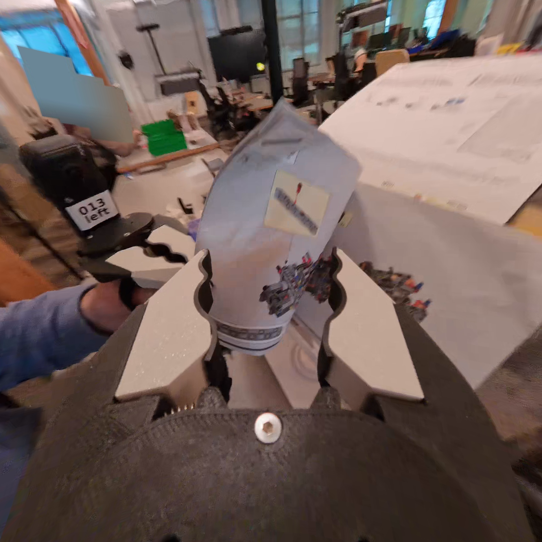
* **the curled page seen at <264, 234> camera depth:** 16cm.
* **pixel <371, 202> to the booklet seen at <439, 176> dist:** 7cm.
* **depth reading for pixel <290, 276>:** 18cm.
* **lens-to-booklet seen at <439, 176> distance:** 23cm.
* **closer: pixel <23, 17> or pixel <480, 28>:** Pixel <23, 17>.
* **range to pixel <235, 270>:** 16cm.
